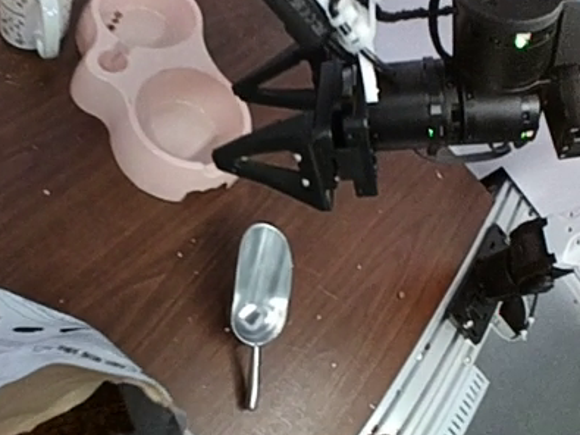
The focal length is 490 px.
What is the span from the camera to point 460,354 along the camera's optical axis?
2.007ft

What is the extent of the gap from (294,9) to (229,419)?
0.376 meters

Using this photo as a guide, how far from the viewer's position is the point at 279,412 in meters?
0.479

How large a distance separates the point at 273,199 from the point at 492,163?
449 mm

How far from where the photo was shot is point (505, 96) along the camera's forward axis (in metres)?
0.261

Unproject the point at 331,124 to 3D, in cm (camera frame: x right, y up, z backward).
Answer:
(2.3, 5.0, -26.5)

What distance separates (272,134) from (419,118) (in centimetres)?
8.7

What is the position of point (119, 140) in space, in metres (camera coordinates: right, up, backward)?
(-0.179, 0.081, -0.494)

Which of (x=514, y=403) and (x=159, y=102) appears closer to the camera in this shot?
(x=159, y=102)

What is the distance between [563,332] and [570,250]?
0.293 meters

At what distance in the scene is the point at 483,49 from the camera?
8.89 inches

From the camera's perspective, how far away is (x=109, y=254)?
0.463m

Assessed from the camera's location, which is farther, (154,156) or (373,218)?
(373,218)

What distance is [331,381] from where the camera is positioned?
518 mm

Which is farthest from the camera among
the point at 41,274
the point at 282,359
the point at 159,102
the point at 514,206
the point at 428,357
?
the point at 514,206

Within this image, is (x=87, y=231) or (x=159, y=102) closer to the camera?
(x=87, y=231)

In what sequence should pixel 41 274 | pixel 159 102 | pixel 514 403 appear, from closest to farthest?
pixel 41 274 → pixel 159 102 → pixel 514 403

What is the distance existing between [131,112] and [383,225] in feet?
1.134

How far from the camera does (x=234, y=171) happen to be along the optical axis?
31.3cm

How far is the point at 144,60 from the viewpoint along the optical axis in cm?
50.7

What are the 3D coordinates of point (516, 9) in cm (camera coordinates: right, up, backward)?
(10.8, 9.6, -20.2)

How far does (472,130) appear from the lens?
278 millimetres

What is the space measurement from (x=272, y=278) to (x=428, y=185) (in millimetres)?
336
